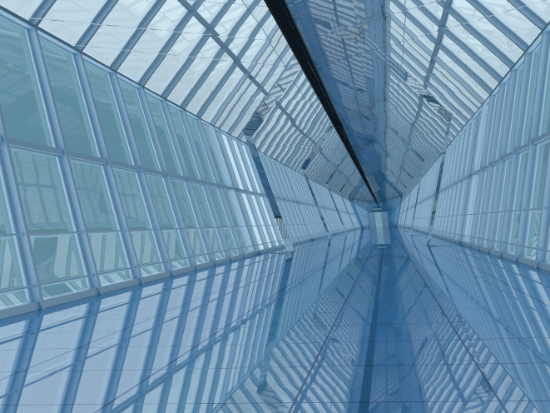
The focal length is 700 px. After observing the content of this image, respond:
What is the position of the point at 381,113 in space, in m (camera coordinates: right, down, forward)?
(3.07, -2.61, 20.58)

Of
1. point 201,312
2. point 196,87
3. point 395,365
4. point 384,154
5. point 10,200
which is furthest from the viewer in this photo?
point 384,154

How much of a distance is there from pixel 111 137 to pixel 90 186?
8.39 ft

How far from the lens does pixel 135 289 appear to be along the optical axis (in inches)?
489

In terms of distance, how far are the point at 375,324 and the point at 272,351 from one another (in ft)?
4.94

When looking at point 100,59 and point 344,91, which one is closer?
point 100,59

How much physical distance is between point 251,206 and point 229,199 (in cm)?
1343

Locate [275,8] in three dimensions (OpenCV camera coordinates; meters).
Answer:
(0.02, -2.61, 9.34)

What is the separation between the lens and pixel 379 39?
11826 millimetres

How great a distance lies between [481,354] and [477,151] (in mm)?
20298

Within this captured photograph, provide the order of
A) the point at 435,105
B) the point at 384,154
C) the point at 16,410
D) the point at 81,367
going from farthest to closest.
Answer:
the point at 384,154
the point at 435,105
the point at 81,367
the point at 16,410

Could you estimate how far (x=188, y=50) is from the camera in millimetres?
12389

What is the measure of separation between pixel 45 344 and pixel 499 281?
6.40m

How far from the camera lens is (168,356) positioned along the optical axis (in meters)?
5.66

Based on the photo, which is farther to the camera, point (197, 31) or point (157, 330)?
point (197, 31)

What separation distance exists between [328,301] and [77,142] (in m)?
27.0

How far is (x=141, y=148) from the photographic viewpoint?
3314cm

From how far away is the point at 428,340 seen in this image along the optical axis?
5839 mm

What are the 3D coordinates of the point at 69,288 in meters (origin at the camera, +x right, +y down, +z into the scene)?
(-8.86, 3.38, 32.26)

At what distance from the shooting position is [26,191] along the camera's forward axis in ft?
114

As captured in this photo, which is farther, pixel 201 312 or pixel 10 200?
pixel 10 200

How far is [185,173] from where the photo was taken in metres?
19.8

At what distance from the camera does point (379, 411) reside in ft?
12.6
